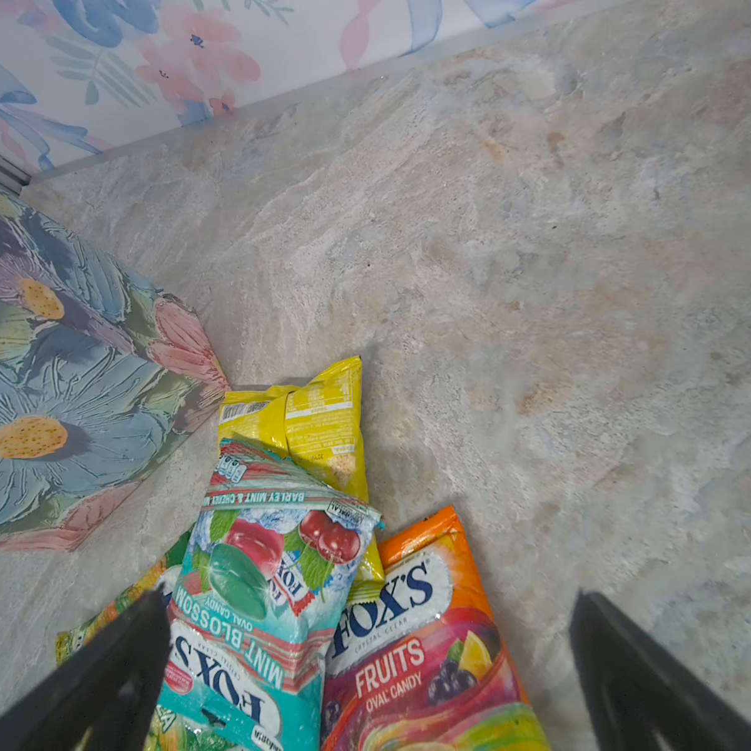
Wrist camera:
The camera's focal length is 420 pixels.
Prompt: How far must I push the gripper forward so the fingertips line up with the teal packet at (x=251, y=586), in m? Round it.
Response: 0.10 metres.

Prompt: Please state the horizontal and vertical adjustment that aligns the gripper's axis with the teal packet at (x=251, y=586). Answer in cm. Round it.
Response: 7 centimetres left, then 12 centimetres down.

